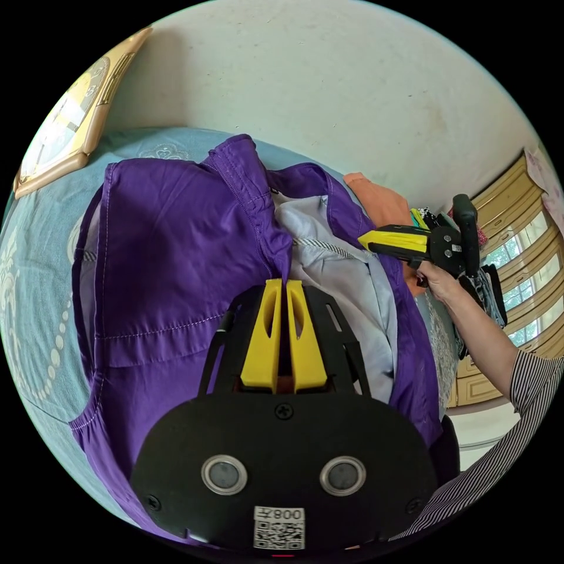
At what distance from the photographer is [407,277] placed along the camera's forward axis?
368 millimetres

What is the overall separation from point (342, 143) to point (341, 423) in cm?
66.3

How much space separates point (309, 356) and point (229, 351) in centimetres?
3.8

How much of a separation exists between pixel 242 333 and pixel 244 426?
4.6cm

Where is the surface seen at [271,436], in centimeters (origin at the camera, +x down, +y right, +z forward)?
(4.7, -0.4, 4.0)

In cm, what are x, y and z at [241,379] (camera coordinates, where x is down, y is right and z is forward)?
(4.0, -1.9, 6.4)

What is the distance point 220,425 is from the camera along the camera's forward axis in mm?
41

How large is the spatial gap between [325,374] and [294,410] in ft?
0.077

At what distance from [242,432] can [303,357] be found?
0.136ft

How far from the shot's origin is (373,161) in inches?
18.81

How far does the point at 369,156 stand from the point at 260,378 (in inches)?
29.00

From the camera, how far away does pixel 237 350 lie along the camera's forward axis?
7.4 centimetres

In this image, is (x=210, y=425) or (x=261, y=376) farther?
(x=261, y=376)

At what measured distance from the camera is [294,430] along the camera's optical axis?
0.042 metres

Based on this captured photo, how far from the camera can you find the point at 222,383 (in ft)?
0.197

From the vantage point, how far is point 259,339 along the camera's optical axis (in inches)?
3.11

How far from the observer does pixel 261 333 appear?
0.267 ft

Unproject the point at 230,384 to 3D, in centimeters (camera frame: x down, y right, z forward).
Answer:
(4.0, -2.3, 6.0)

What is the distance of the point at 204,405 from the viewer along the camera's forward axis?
0.151ft
